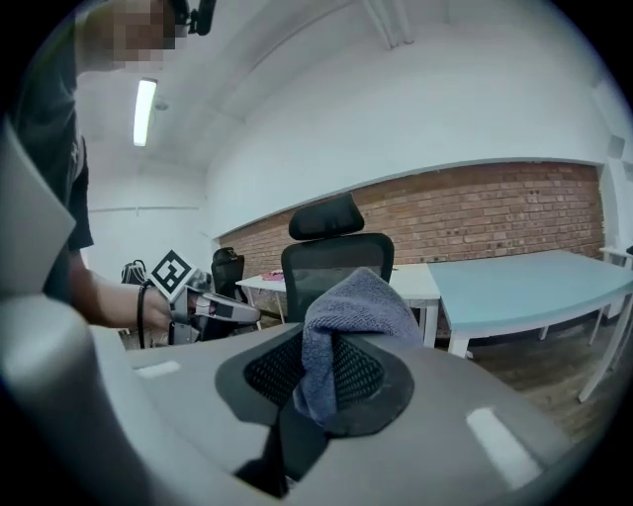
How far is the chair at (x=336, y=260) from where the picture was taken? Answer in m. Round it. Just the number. 0.59
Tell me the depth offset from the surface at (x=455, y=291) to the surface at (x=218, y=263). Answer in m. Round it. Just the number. 0.83
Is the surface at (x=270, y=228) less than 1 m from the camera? No.
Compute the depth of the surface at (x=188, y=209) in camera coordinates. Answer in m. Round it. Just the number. 2.47
